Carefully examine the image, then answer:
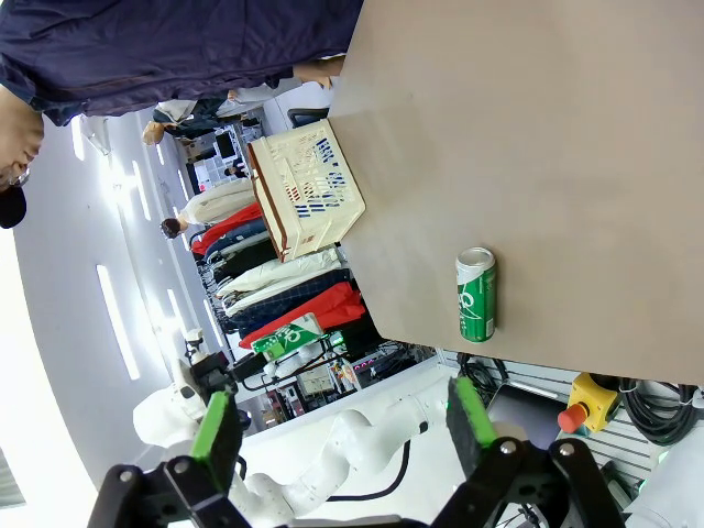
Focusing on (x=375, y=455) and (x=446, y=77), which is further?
(x=375, y=455)

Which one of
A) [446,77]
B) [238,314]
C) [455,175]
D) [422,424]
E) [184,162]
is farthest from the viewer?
[184,162]

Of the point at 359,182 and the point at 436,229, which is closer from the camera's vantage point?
the point at 436,229

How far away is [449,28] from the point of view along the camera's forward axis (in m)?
0.383

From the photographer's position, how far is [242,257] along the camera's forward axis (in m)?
2.241

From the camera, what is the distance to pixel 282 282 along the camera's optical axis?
7.232 feet

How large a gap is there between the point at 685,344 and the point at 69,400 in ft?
8.988

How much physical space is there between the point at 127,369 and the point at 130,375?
67 mm

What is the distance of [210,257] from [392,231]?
1.684 meters

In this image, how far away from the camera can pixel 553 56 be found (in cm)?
27.5

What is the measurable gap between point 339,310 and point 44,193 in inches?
99.03

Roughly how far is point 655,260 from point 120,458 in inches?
120.17

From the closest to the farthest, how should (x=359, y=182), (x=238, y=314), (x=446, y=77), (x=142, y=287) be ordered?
(x=446, y=77) → (x=359, y=182) → (x=238, y=314) → (x=142, y=287)

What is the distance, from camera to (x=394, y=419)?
1046 millimetres

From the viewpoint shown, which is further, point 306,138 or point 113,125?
point 113,125

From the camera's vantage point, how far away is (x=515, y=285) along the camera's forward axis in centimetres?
47.5

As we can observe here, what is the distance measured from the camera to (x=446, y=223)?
23.22 inches

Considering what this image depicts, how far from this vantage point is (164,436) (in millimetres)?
659

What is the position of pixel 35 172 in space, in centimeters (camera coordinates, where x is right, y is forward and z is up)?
(-243.9, 227.0, 77.1)

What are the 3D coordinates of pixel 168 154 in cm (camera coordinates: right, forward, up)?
(-290.9, 561.9, 186.8)

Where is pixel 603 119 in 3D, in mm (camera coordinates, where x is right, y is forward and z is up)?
(205, 258, 124)

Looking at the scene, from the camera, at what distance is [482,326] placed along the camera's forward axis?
20.77 inches

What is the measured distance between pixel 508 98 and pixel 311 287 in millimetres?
1991
